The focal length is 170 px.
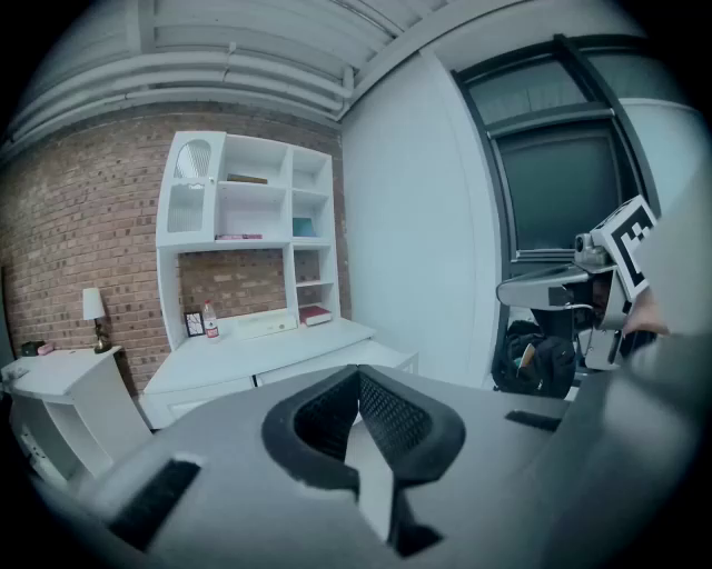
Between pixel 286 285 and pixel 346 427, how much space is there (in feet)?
3.587

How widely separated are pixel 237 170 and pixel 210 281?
2.545 feet

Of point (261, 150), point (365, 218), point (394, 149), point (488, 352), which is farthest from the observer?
point (365, 218)

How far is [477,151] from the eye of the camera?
0.588m

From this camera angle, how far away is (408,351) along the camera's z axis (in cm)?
109.3

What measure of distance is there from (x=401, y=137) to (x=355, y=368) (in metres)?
1.383

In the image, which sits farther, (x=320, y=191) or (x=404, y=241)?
(x=320, y=191)

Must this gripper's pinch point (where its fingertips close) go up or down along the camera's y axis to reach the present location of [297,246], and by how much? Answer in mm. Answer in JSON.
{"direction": "up", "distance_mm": 283}

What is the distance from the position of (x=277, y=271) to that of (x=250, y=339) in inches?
21.69

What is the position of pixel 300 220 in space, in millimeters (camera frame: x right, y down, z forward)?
(-397, -463, 1160)

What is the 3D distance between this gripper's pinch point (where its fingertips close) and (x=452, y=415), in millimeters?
67

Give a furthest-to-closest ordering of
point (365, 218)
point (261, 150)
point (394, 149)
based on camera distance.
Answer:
point (365, 218), point (394, 149), point (261, 150)

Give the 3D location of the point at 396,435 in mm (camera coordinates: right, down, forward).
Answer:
(21, 77, 67)

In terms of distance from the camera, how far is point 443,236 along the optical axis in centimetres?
83.2

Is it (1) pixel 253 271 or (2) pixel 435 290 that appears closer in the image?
(2) pixel 435 290

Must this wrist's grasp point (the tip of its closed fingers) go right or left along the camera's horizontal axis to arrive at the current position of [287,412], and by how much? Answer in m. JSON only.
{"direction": "left", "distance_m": 0.035}

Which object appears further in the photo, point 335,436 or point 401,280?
point 401,280

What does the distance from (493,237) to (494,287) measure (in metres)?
0.230

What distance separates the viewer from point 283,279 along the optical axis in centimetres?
119.8

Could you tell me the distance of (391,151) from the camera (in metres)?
1.011

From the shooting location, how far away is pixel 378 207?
117.8cm

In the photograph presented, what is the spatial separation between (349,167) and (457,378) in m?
1.865

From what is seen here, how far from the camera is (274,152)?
2.929 feet

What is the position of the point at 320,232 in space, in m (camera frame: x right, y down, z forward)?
(-0.250, -0.373, 1.192)

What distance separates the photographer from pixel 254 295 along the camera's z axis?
3.536 feet

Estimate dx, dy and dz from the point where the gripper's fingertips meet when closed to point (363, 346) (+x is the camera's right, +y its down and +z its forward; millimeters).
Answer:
(32, 251, 673)

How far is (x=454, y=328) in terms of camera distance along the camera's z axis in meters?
0.828
